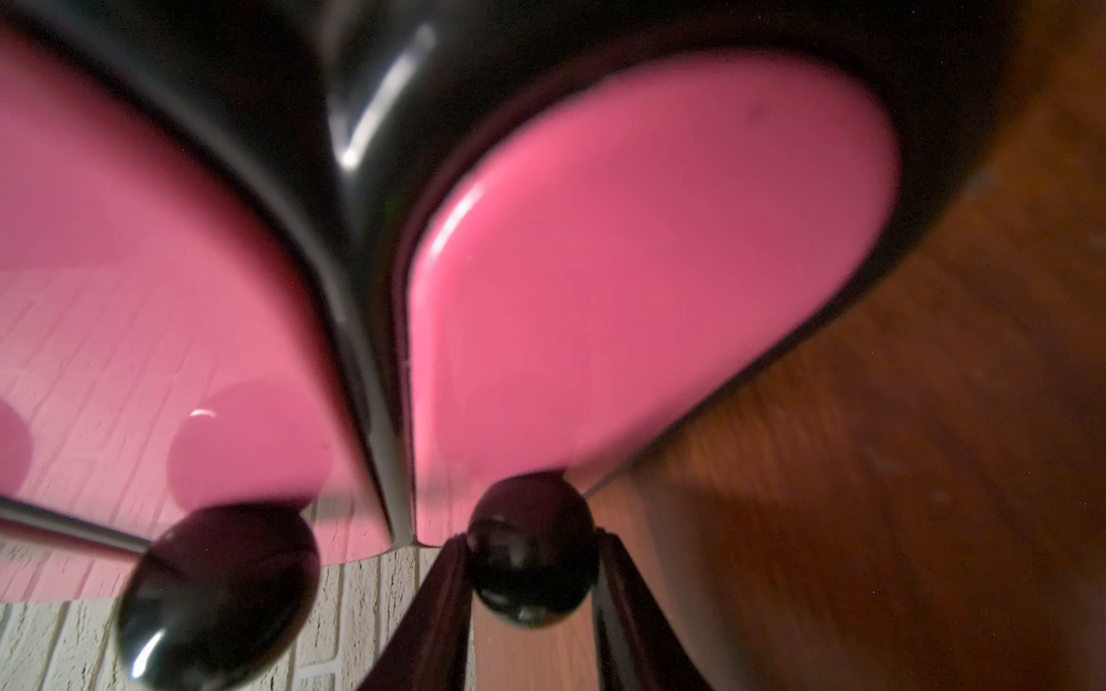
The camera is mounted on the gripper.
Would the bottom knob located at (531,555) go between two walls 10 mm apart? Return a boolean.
false

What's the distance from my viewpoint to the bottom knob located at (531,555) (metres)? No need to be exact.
The bottom knob located at (531,555) sits about 0.08 m away.

